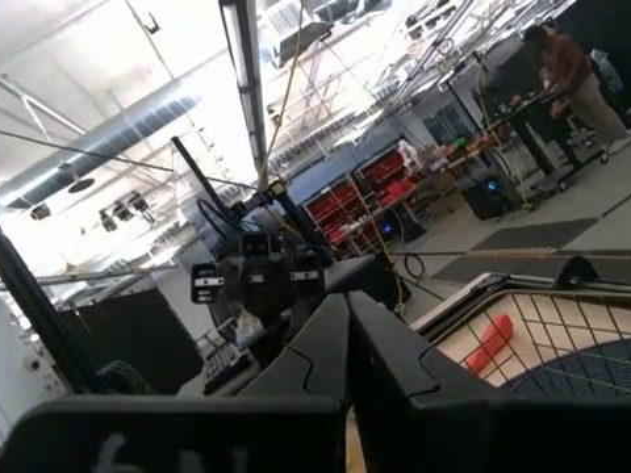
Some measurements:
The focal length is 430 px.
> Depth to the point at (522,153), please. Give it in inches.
195.5 in
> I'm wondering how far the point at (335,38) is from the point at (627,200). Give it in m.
3.235 m
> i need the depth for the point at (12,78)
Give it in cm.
273.3 cm
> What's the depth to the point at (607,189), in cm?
387.2 cm
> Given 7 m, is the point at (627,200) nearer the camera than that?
yes
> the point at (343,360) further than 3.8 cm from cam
yes
